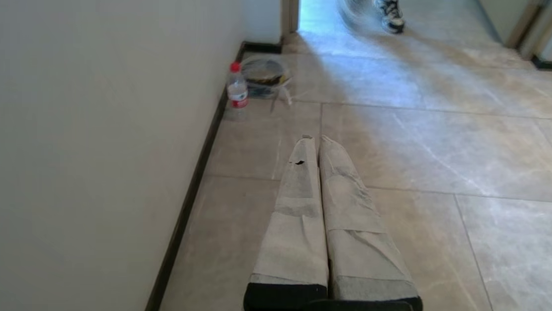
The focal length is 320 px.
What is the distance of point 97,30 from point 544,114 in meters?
1.50

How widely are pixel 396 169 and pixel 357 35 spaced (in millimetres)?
937

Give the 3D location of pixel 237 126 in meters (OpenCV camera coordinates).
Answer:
(-0.138, -0.105, 1.165)

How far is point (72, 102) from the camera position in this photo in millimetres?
437

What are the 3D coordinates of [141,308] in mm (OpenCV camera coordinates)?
(-277, 316, 664)

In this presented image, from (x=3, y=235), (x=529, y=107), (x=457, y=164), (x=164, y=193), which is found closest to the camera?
(x=3, y=235)

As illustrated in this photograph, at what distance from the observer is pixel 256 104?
1255mm

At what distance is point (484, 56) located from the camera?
153.1 centimetres

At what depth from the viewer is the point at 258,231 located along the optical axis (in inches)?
34.11

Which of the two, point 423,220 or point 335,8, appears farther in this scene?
point 335,8

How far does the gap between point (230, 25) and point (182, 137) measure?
2.019 ft

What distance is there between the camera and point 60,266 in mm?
434

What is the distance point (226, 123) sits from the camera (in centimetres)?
117.8

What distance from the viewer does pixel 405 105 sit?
1257 millimetres

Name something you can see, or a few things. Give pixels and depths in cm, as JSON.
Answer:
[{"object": "glossy grey-beige tiled floor", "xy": [439, 144], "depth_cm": 109.8}]

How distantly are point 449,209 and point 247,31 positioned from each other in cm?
112.1

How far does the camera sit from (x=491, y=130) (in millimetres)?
1153

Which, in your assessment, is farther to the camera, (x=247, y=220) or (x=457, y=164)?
(x=457, y=164)
